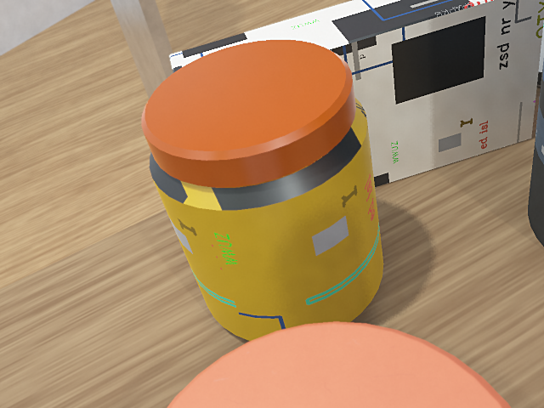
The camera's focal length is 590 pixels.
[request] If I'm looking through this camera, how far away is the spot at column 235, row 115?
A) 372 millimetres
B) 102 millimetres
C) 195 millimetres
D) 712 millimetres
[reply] C
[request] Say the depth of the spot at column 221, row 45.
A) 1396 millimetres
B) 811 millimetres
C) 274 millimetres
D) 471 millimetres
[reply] C
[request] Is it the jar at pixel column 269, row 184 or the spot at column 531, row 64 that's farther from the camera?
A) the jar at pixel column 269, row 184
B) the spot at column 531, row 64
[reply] B
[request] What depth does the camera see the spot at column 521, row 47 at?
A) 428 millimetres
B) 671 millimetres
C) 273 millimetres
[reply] C
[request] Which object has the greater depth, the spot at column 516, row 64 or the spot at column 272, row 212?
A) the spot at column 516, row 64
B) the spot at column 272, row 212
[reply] A
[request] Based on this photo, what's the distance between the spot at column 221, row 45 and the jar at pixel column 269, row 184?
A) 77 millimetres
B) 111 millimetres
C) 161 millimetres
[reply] B
